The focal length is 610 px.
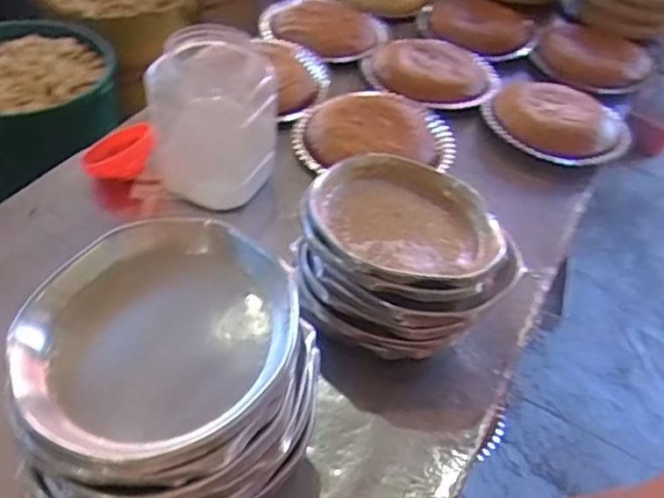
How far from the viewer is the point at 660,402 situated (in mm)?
1612

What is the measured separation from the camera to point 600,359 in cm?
167.8

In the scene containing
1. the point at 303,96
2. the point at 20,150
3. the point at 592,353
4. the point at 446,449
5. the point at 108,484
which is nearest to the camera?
the point at 108,484

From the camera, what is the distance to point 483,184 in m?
0.846

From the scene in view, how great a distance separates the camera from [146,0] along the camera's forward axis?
1932 mm

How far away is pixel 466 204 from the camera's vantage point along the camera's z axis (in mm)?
678

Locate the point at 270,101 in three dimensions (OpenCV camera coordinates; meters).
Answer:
(-0.075, -0.181, 0.742)

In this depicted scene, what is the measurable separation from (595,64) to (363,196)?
62.8cm

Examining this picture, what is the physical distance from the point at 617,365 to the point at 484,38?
101.4 cm

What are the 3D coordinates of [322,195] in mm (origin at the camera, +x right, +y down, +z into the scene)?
(-10, -54, 618)

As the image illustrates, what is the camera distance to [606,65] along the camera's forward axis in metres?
1.054

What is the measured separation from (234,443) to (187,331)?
0.103 metres

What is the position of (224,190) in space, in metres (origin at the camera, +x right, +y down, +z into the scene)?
(-0.130, -0.070, 0.733)

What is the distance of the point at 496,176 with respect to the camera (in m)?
0.858

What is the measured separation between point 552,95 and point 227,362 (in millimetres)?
724

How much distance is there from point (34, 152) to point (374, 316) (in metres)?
1.190

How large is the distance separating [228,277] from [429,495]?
0.260 m

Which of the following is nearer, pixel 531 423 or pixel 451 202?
pixel 451 202

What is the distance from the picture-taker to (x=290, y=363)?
17.10 inches

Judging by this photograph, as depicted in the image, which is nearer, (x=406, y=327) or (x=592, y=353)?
(x=406, y=327)

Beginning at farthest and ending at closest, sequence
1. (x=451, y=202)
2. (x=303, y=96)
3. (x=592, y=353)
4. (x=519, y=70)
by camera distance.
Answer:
(x=592, y=353), (x=519, y=70), (x=303, y=96), (x=451, y=202)

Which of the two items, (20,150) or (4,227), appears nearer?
(4,227)

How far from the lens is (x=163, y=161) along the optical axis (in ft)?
2.427
